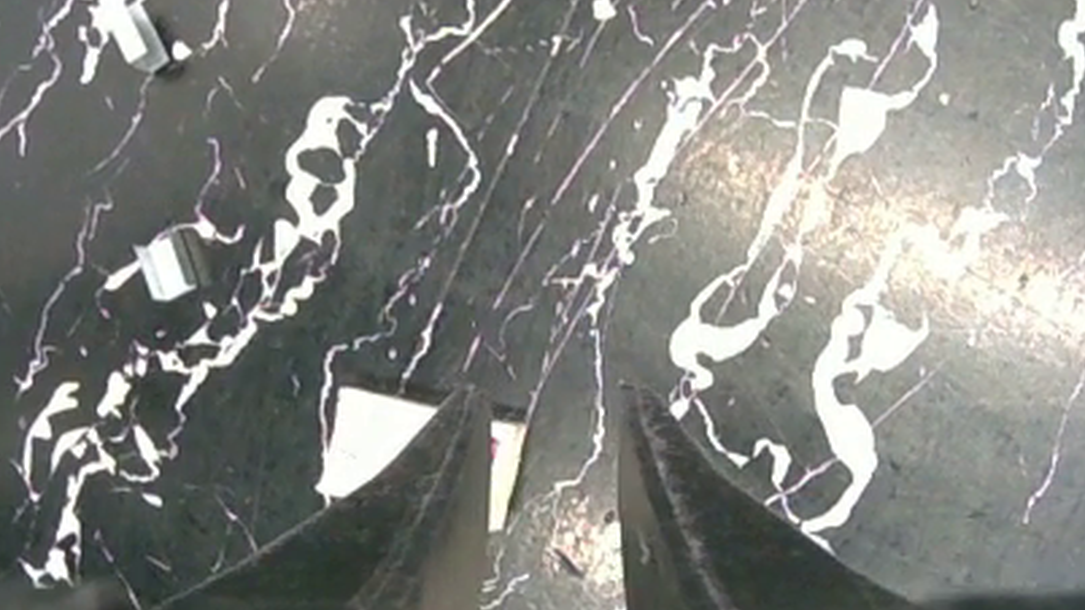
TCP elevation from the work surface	6.1 inches
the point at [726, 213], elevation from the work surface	0.0 inches
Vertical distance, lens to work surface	11.9 inches
